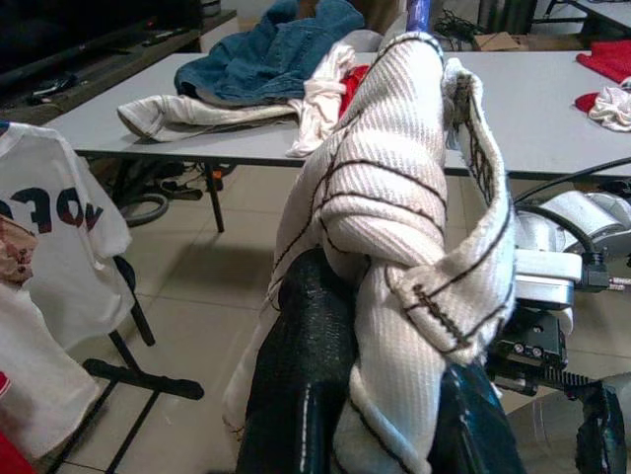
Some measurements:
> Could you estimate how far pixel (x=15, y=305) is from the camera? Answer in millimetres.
621mm
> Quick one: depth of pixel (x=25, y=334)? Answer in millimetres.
649mm
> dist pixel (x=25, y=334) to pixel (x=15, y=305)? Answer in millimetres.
59mm
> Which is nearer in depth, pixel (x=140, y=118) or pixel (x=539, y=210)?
pixel (x=539, y=210)
